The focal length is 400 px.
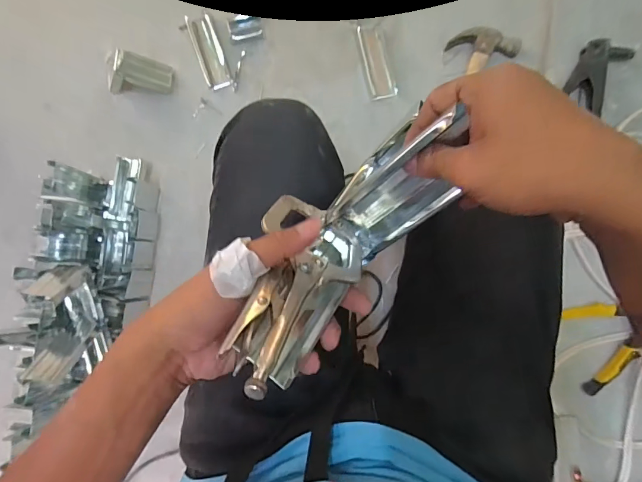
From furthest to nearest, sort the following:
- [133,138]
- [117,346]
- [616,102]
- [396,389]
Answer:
[133,138]
[616,102]
[396,389]
[117,346]

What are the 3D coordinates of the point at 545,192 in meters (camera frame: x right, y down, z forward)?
(0.112, -0.024, 0.198)

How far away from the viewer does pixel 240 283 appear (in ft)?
0.78

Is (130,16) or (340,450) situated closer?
(340,450)

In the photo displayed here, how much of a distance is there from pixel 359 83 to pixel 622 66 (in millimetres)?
440

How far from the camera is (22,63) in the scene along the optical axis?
2.618 ft

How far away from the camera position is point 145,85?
2.373 ft

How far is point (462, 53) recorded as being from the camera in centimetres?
72.0

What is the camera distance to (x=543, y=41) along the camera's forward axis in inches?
27.62

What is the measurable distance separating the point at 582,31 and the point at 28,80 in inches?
41.30

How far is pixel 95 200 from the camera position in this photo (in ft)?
2.38

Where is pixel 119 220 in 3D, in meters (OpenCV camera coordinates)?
(-0.363, -0.037, 0.715)

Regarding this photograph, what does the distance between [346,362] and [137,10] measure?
0.84 metres

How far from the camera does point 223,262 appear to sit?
0.777 ft

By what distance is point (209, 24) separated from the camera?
0.74 meters

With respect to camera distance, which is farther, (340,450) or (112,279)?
(112,279)

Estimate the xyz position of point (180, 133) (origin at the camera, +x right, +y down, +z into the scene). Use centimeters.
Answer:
(-26.9, -20.6, 75.7)

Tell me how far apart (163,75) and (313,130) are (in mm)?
461

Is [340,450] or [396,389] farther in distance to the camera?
[396,389]

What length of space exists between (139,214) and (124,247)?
0.212 feet

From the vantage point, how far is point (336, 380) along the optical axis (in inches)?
15.47

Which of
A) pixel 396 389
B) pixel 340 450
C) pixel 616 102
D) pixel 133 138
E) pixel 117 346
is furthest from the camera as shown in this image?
pixel 133 138

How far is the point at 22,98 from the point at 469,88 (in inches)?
36.46
